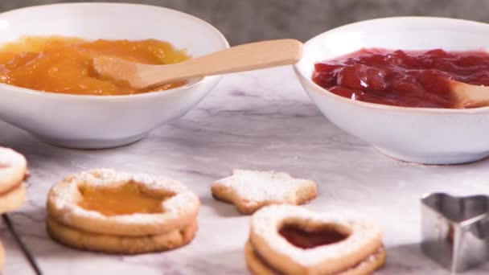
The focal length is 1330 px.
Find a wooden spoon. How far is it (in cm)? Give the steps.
Pixel: (202, 63)
Opposite edges: (100, 75), (302, 51)
Size in pixels = √((302 − 100)² + (75 − 51)²) = 203 px
Physical size ≈ 9.4 cm
Depth = focal length × physical size / size in pixels = 1330 × 9.4 / 203 = 61.6 cm
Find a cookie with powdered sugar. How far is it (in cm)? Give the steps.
Pixel: (262, 190)
Opposite edges: (211, 190), (316, 190)
Size in pixels = 316 − 211 = 105 px
Physical size ≈ 4.6 cm
Depth = focal length × physical size / size in pixels = 1330 × 4.6 / 105 = 58.3 cm
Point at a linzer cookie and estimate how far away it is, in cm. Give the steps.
Pixel: (122, 212)
Opposite edges: (47, 207), (196, 215)
Size in pixels = √((196 − 47)² + (215 − 207)²) = 149 px
Physical size ≈ 6.1 cm
Depth = focal length × physical size / size in pixels = 1330 × 6.1 / 149 = 54.4 cm
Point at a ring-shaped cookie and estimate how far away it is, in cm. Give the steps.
Pixel: (122, 223)
Opposite edges: (48, 201), (198, 207)
Size in pixels = √((198 − 48)² + (207 − 201)²) = 150 px
Physical size ≈ 6.0 cm
Depth = focal length × physical size / size in pixels = 1330 × 6.0 / 150 = 53.2 cm
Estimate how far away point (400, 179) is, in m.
0.601
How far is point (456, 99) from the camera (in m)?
0.605
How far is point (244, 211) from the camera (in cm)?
56.5
